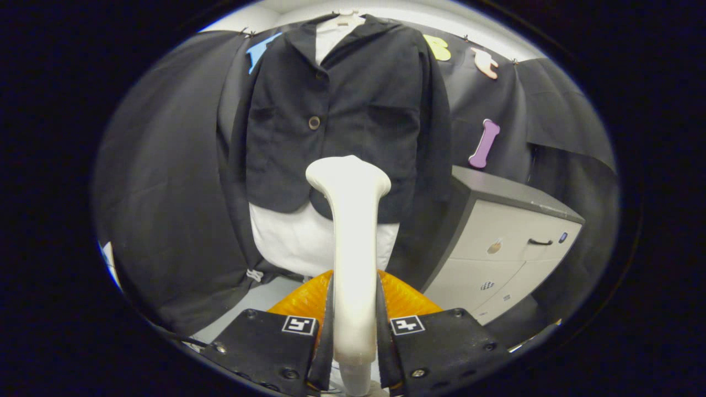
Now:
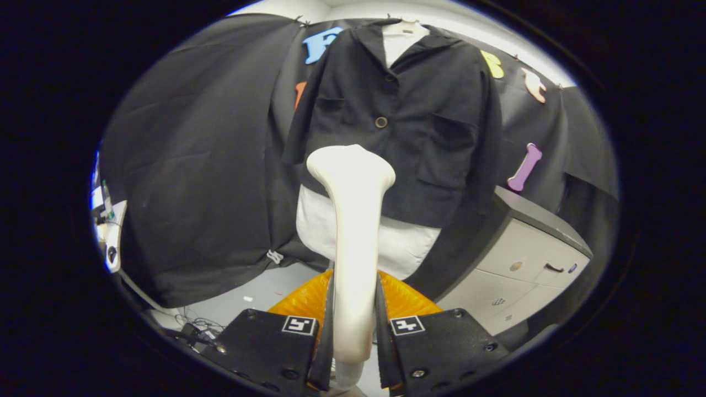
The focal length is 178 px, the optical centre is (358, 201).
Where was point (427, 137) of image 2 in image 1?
[364, 129]
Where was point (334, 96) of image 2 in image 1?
[265, 104]
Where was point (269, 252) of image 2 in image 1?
[248, 272]
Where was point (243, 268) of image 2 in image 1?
[229, 291]
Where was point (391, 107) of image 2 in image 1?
[322, 104]
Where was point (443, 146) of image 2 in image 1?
[382, 136]
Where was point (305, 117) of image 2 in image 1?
[242, 130]
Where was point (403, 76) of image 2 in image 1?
[334, 70]
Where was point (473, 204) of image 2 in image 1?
[431, 192]
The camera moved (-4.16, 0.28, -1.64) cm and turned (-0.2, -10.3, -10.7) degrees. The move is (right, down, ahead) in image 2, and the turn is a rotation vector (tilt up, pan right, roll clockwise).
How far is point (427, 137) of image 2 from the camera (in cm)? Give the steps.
Match in image 1: (364, 129)
Lens distortion: too large to triangulate
Depth by eye ≈ 29.4 cm
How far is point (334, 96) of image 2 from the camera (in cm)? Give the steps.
Match in image 1: (265, 104)
Lens distortion: too large to triangulate
Depth by eye ≈ 32.0 cm
